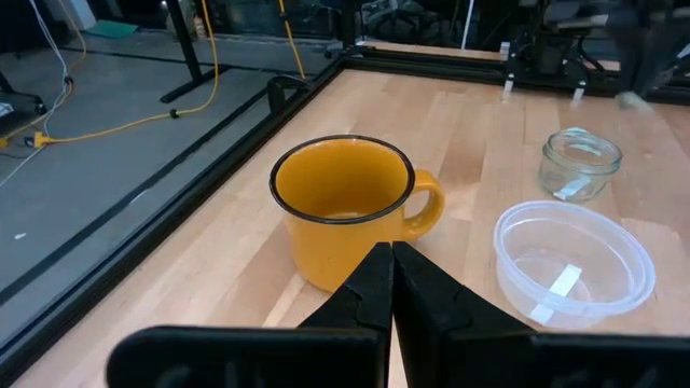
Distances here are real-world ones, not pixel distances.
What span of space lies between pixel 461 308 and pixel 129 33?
494.2 centimetres

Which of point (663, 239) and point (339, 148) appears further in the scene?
point (663, 239)

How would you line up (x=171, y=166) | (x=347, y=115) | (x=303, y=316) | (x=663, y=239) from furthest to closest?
(x=171, y=166) > (x=347, y=115) > (x=663, y=239) > (x=303, y=316)

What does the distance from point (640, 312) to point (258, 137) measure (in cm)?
44.6

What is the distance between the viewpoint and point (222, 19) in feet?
11.136

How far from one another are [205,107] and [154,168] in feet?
2.469

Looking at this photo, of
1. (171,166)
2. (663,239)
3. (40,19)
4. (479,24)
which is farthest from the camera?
(40,19)

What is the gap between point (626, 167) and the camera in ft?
1.376

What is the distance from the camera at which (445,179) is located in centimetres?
41.5

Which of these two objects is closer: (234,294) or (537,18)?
(234,294)

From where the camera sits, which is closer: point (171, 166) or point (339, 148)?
point (339, 148)

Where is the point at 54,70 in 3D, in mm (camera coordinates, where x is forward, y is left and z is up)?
(3143, 2675, 1158)

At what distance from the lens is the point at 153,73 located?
3.025 m

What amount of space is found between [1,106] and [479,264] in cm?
335.6

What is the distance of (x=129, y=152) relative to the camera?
6.753 ft

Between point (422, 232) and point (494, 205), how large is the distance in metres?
0.112

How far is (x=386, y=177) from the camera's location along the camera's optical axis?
0.981ft

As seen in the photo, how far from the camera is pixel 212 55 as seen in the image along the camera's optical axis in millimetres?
3304

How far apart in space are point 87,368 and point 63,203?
190.8cm

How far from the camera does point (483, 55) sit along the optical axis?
0.695m

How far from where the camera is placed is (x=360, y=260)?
0.264 meters

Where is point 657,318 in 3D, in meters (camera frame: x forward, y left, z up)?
(0.271, -0.242, -0.095)

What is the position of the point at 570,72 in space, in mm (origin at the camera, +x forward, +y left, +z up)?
(572, -368, 207)
